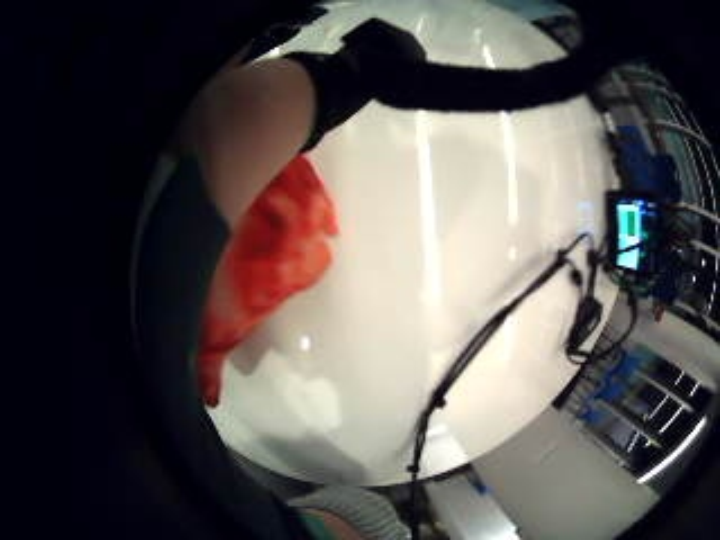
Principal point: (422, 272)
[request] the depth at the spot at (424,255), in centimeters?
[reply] 9.8 centimeters from the camera.
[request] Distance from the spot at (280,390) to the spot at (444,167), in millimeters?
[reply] Around 182 millimeters.
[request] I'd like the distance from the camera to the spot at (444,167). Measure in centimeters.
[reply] Roughly 8.9 centimeters from the viewpoint.
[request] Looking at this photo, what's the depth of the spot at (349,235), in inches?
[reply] Roughly 3.3 inches from the viewpoint.
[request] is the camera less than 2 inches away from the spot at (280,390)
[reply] nope
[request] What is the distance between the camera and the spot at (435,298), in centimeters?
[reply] Estimated at 10.7 centimeters.
